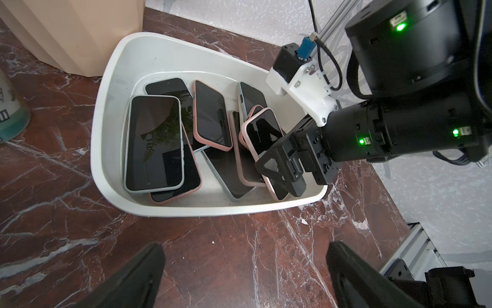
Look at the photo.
to reach the white storage box at (x=111, y=133) the gripper should move how much each direction in its frame
(Unit: centimeters)
left 16.5, then up 1.2, then forward 13.9

